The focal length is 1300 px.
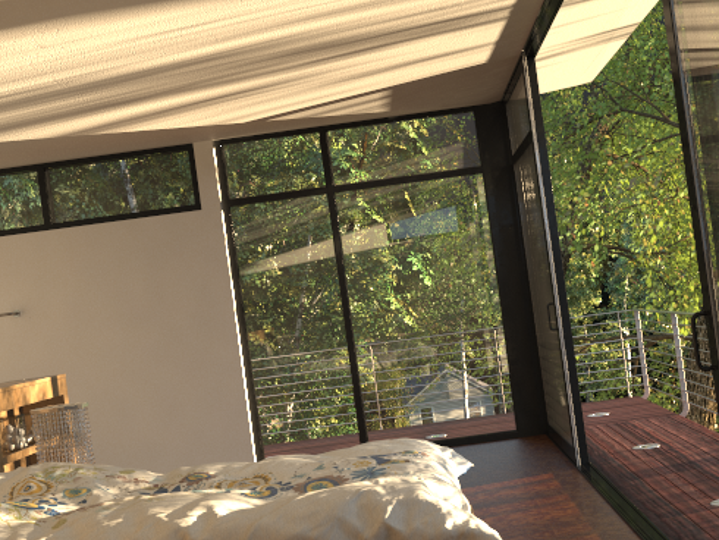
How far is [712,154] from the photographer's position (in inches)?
132

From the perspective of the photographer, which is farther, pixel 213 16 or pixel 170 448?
pixel 170 448

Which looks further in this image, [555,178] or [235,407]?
[555,178]

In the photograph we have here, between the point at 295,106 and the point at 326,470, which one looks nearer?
the point at 326,470

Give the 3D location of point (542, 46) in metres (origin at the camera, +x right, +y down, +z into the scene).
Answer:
(1.09, -1.33, 7.68)

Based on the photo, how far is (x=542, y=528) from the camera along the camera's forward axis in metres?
5.96

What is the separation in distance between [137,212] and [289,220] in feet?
3.71

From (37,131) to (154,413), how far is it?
13.2 feet

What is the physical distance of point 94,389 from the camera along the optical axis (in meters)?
9.60

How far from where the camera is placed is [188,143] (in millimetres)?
9547

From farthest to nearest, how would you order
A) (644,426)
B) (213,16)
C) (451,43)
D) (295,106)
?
1. (644,426)
2. (295,106)
3. (451,43)
4. (213,16)

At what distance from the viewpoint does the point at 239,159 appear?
9.70 metres

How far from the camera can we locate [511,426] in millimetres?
9567

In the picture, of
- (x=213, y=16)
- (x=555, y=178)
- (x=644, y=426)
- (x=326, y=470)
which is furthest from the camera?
(x=555, y=178)

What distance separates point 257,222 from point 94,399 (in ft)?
5.81

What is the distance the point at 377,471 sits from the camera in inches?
167

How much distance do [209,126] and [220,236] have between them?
239 cm

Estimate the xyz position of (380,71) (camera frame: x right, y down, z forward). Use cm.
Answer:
(12, -106, 693)

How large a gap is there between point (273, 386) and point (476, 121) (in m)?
2.48

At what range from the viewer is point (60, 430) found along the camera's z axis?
19.9ft

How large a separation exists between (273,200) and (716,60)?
21.9ft

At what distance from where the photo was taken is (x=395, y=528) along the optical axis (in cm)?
361

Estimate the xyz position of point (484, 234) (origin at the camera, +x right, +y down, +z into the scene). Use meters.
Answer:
(0.93, -0.27, 9.61)
